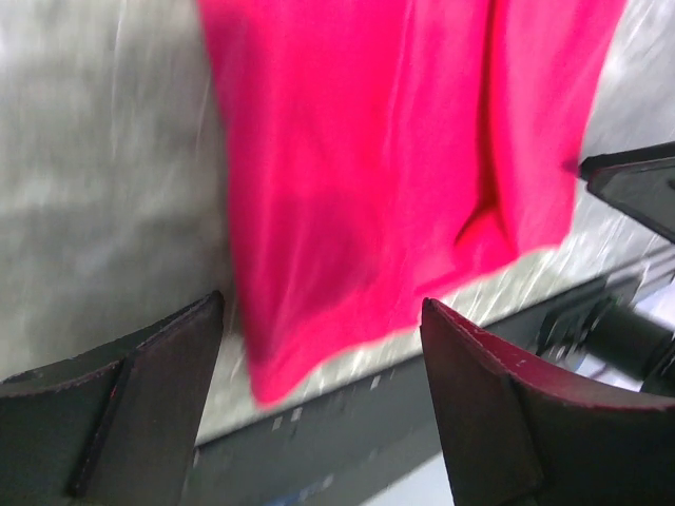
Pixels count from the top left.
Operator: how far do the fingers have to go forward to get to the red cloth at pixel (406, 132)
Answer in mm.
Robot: 64 mm.
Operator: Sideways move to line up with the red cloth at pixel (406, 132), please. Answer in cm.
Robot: From here, 3.4 cm to the right.
